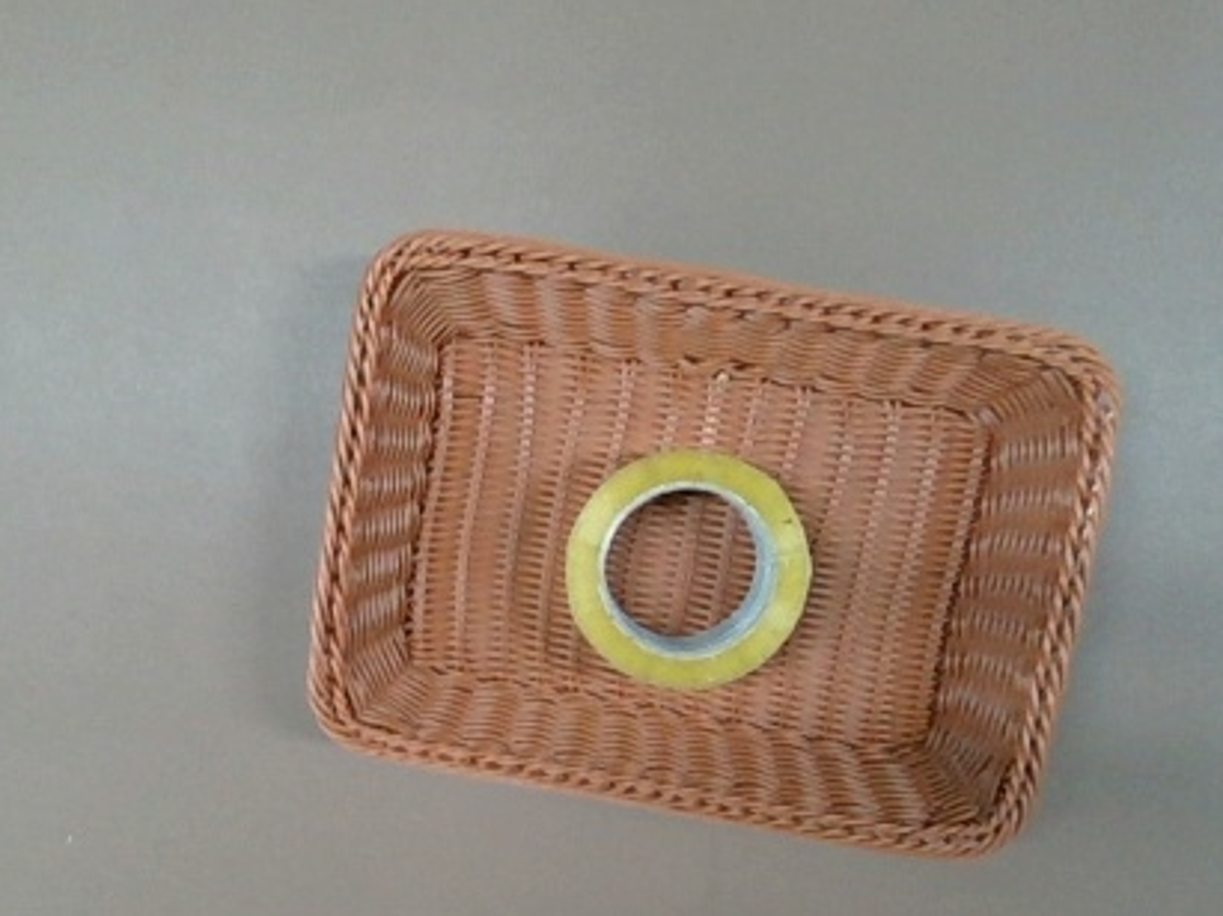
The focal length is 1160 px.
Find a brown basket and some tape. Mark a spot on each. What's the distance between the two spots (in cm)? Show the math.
Brown basket: pixel (941, 444), depth ≈ 56.5 cm
Tape: pixel (715, 655), depth ≈ 54.2 cm
Gap in the image plane ≈ 15.5 cm
Depth gap = 56.5 − 54.2 = 2.3 cm
Straight-line distance = √(gap in the image plane² + depth gap²) = √(15.5² + 2.3²) = 15.7 cm
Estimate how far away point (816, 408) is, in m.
0.569
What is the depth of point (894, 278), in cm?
55.8
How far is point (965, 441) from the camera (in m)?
0.564
